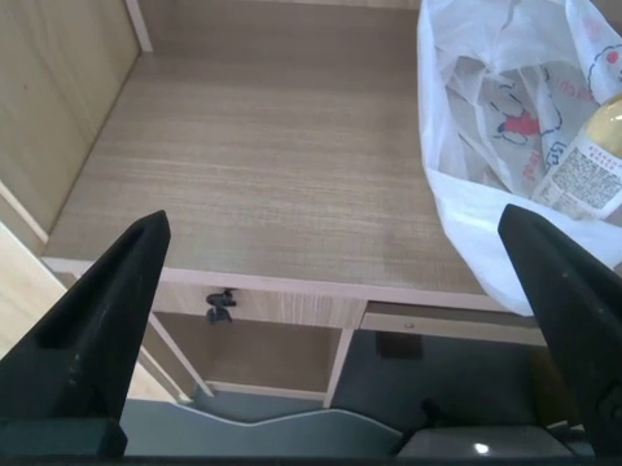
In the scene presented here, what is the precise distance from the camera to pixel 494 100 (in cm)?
53.7

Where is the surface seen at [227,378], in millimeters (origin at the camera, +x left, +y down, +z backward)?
(181, 318, -918)

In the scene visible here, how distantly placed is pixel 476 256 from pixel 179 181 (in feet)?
0.974

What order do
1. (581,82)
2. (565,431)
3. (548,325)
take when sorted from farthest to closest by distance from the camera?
(565,431)
(581,82)
(548,325)

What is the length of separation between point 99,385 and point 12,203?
349mm

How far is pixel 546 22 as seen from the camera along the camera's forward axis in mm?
472

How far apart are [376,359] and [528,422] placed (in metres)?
0.372

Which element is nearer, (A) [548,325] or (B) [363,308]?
(A) [548,325]

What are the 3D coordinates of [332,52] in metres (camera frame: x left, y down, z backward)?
(-0.030, -0.248, -0.593)

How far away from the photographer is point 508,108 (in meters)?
0.532

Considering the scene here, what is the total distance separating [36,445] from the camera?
61mm

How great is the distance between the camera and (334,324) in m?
0.512

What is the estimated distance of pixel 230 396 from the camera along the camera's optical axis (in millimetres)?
1011

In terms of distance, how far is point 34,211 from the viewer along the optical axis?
381mm

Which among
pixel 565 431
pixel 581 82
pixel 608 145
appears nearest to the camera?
pixel 608 145

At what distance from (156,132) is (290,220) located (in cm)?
19.8

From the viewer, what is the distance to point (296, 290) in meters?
0.401

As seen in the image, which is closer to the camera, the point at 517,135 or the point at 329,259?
the point at 329,259

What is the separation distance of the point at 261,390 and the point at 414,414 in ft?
1.195

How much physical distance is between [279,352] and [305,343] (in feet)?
0.205

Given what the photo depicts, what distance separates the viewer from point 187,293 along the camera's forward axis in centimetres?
46.3

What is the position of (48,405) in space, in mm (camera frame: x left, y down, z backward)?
(43, 29, -68)

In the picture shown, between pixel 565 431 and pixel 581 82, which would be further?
pixel 565 431
